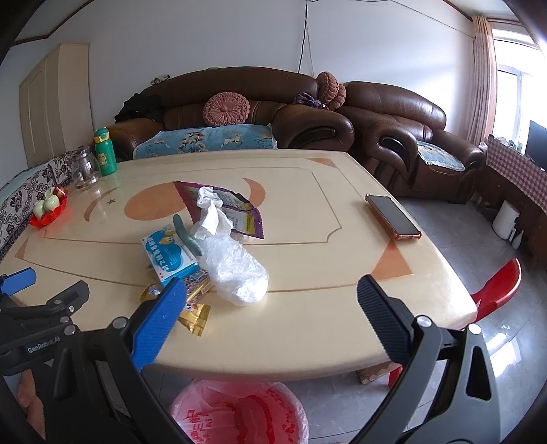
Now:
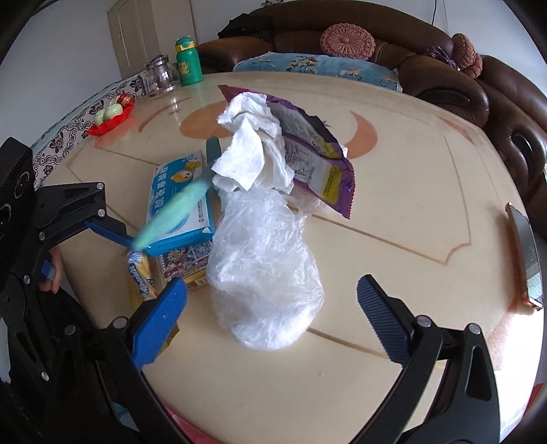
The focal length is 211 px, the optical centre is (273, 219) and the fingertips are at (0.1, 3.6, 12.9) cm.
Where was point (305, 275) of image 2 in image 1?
[254, 265]
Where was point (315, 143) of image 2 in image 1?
[238, 205]
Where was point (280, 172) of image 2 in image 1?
[227, 222]
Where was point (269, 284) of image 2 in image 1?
[241, 272]
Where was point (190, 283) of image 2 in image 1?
[198, 292]
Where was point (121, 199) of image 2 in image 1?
[109, 271]
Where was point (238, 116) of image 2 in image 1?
[203, 200]
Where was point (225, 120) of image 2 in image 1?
[199, 203]
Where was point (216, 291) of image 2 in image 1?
[219, 282]
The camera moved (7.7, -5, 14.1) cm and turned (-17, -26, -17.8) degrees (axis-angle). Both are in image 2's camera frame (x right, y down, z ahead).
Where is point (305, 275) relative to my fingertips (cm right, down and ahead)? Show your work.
Same point in image 1: (254, 265)
Lens distortion: small
Without the rotation = (254, 265) rotated by (17, 26, 17.8) degrees = (348, 210)
Shift in y = 210 - 275 = -65 px
Pixels from centre = 210 - 219 = -9 px
Depth = (focal length * move down - pixels from centre * move ahead) / shift = (211 * (-5) - (-9) * 14.1) / (-65) = (-1055 - (-126.9)) / (-65) = -928.1 / (-65) = 14.3 cm
Right of the camera = (x - centre x) * depth / focal length = (305 - 273) * 14.3 / 211 = 2.2 cm
Down from the camera = (y - centre y) * depth / focal length = (275 - 219) * 14.3 / 211 = 3.8 cm
From the fingertips = (right, down, depth) - fingertips = (2.2, 3.8, 14.3) - (0.1, 3.6, 12.9) = (2.1, 0.2, 1.4) cm
Would the fingertips close on that exact spot? maybe
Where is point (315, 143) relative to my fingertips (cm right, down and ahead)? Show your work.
Same point in image 1: (238, 205)
Lens distortion: too large to triangulate
Depth ~ 13.9 cm
Right of the camera ~ 2.9 cm
Down from the camera ~ -5.4 cm
From the fingertips = (right, down, depth) - fingertips = (2.9, -5.4, 13.9) - (0.1, 3.6, 12.9) = (2.8, -9.0, 1.0) cm
Would the fingertips close on that exact spot? no
